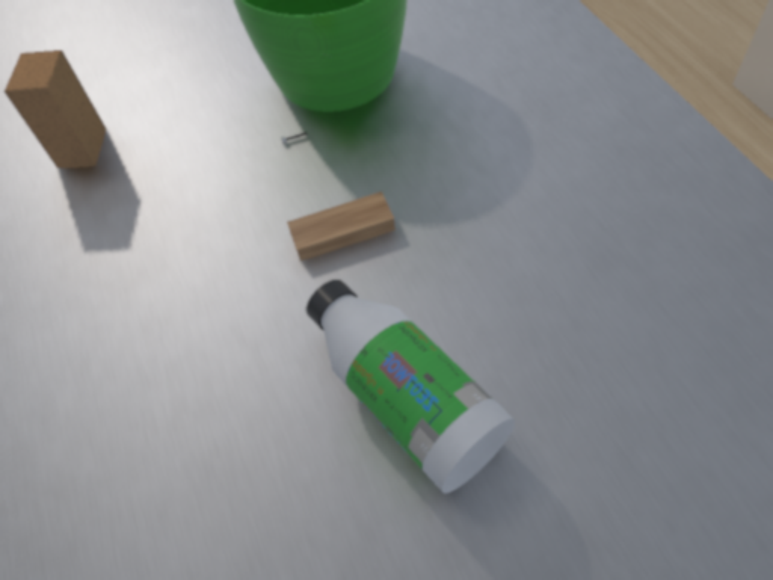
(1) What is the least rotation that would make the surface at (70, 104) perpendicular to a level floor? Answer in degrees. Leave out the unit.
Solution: 0
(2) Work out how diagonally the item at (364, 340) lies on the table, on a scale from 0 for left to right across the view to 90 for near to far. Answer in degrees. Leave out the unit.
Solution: 50
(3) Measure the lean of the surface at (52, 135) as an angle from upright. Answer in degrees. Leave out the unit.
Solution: 0
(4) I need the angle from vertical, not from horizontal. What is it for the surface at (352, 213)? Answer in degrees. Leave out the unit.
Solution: 90
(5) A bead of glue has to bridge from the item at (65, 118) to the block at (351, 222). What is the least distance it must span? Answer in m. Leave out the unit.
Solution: 0.178
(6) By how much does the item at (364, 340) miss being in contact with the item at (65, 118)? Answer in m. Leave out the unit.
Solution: 0.242
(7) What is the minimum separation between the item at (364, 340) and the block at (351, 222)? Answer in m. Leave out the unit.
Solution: 0.049
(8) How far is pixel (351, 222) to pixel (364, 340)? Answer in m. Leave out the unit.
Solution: 0.121
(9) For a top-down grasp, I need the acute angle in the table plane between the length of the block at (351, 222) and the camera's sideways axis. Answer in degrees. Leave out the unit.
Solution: 19
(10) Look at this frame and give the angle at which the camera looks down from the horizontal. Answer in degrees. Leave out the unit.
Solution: 56
